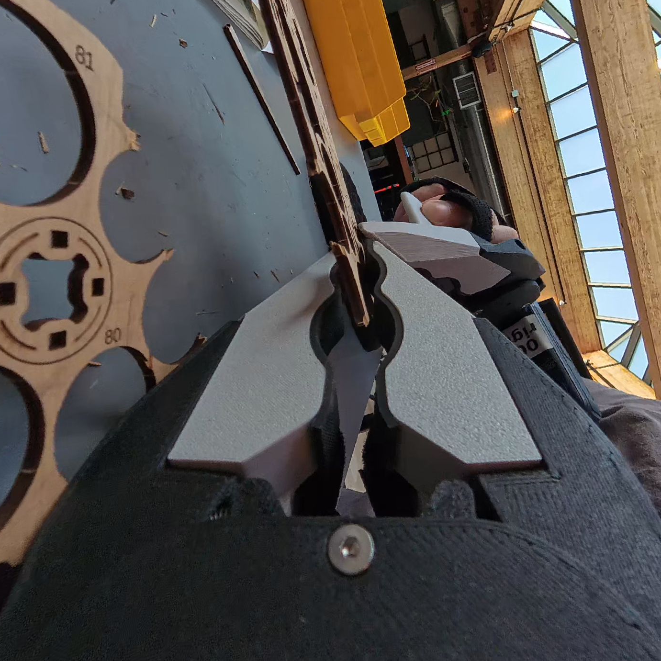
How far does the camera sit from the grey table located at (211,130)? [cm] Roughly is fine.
Approx. 16 cm

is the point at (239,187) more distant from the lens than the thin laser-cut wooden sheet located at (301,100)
Yes

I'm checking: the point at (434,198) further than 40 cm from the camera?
No

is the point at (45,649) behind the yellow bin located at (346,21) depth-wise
No

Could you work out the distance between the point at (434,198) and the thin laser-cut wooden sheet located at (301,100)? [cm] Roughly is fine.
Approx. 14 cm

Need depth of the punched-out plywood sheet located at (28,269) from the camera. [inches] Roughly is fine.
Approx. 3 in

